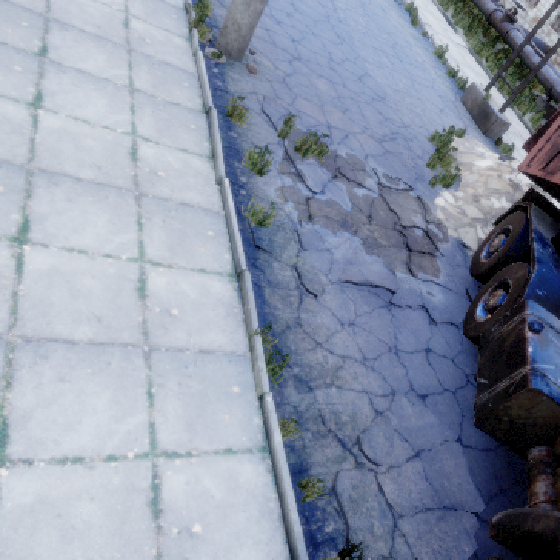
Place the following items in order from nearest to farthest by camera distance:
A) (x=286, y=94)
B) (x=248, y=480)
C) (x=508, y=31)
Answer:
(x=248, y=480) → (x=286, y=94) → (x=508, y=31)

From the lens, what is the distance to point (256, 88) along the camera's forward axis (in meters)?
8.64

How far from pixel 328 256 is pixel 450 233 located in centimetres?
314

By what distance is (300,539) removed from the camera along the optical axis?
3.74 metres

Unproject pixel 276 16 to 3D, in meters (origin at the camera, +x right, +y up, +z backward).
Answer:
(0.00, 5.66, -11.27)

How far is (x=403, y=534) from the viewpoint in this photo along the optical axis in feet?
14.1

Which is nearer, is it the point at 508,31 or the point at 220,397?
the point at 220,397

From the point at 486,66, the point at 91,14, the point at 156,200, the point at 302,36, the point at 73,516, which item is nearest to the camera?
the point at 73,516

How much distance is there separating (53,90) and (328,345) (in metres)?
4.30

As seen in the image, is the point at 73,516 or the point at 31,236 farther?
the point at 31,236

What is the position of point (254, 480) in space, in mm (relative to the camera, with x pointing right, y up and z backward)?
(-200, -1696, -4055)

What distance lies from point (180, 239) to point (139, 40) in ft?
12.9

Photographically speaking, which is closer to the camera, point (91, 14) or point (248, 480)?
point (248, 480)

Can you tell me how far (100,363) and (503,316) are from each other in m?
4.21

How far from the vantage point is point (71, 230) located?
195 inches

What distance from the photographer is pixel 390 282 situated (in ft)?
21.3

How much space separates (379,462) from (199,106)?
215 inches

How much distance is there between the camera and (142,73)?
7.28m

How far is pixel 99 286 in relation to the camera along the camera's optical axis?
15.3 ft

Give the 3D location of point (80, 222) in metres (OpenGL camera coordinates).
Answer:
(-1.88, 0.53, -5.07)

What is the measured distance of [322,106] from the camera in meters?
9.46

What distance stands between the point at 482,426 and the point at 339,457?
4.87ft

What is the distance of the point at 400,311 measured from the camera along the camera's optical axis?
651 cm
